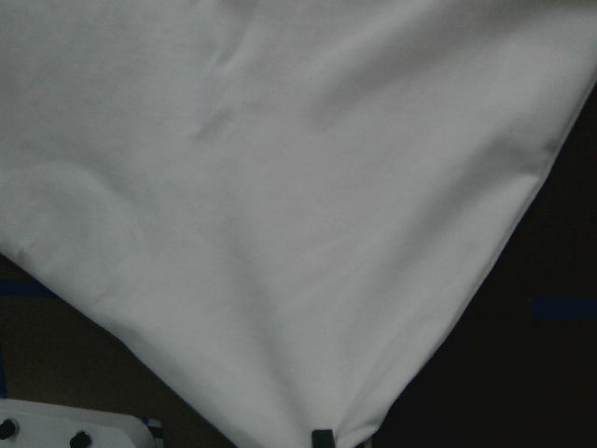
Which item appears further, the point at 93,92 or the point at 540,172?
the point at 93,92

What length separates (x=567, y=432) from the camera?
0.195 meters

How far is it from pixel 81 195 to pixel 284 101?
137mm

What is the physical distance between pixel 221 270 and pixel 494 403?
0.488ft

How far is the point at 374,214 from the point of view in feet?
0.678

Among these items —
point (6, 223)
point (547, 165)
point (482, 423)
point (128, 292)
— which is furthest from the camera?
point (6, 223)

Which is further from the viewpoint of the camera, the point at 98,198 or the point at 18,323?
the point at 18,323

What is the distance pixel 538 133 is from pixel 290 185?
113 mm

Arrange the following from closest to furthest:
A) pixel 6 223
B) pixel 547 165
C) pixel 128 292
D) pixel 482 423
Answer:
1. pixel 547 165
2. pixel 482 423
3. pixel 128 292
4. pixel 6 223

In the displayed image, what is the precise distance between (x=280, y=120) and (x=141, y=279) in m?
0.118

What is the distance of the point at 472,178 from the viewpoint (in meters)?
0.191

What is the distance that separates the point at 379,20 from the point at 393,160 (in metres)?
0.064

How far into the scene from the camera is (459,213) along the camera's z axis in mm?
195

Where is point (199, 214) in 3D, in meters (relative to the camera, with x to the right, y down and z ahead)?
(-0.055, -0.005, 0.234)

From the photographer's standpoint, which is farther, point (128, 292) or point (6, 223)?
point (6, 223)

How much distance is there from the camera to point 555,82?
180 millimetres

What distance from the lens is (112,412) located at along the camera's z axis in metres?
0.273

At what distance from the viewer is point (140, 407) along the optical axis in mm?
266

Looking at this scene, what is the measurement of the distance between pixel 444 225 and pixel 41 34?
0.250m

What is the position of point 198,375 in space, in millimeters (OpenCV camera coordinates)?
(-51, 77, 218)

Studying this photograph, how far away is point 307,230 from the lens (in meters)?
0.216

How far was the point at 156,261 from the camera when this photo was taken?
243 mm

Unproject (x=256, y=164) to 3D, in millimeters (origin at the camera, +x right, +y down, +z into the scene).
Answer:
(-22, -30, 222)
